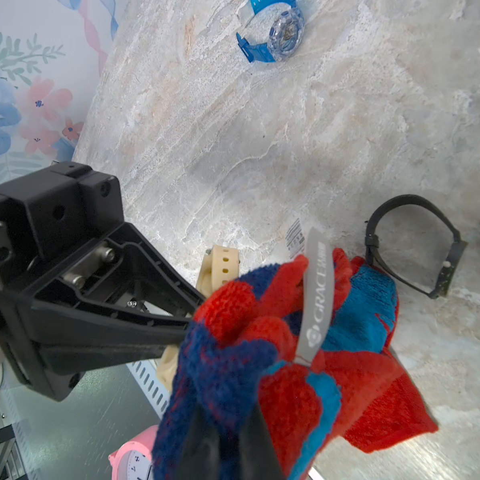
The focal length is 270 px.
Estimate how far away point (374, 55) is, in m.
0.25
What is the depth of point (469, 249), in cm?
20.5
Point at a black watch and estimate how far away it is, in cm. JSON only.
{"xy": [401, 201], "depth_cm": 22.8}
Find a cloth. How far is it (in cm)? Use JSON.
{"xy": [241, 312], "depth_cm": 8.5}
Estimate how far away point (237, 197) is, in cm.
32.4
